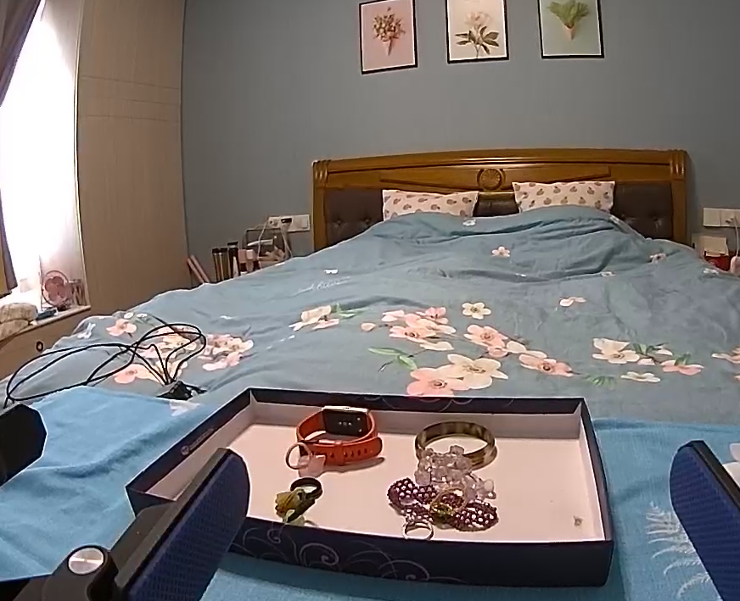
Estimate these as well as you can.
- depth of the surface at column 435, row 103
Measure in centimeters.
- about 239 centimeters
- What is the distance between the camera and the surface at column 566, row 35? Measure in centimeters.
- about 209 centimeters
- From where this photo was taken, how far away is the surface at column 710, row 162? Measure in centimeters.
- about 196 centimeters
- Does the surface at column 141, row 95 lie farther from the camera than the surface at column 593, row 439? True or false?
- true
